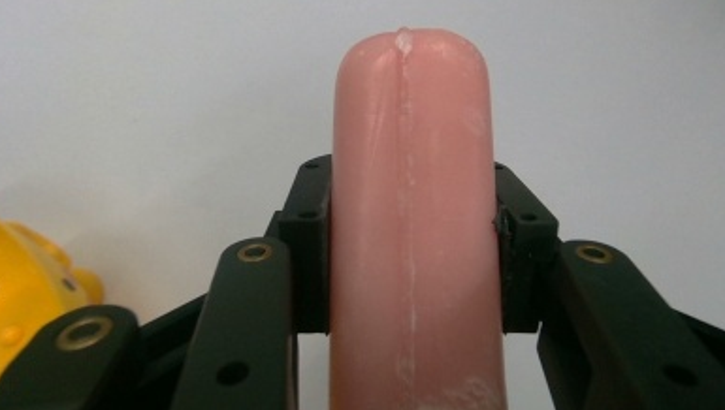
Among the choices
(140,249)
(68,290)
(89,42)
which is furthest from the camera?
(89,42)

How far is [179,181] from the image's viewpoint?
0.698 feet

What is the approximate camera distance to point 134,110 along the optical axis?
0.229 metres

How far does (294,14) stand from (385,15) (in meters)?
0.057

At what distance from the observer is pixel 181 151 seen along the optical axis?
0.719 feet

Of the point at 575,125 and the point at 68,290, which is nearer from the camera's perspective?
the point at 68,290

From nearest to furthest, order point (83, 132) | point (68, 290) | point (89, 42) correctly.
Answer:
point (68, 290) < point (83, 132) < point (89, 42)

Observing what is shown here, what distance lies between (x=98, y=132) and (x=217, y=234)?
3.59 inches

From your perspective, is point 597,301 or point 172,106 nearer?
point 597,301

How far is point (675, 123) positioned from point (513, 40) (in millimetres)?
105

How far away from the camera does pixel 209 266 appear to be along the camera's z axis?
7.75 inches

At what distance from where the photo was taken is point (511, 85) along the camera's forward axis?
0.237 meters

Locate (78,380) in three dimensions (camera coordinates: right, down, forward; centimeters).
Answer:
(-3.5, 2.1, 5.1)

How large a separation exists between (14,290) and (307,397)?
4.88 inches

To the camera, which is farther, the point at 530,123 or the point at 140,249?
the point at 530,123

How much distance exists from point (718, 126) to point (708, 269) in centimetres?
9.0

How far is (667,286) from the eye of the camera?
7.70 inches

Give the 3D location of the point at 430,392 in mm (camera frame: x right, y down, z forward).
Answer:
(11, 29, 63)

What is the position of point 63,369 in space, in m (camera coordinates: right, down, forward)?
(-0.038, 0.021, 0.052)

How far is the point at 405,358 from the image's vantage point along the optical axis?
64 mm

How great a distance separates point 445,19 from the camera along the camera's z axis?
25.5cm

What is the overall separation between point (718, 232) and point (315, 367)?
0.708 ft

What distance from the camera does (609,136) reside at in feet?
0.739
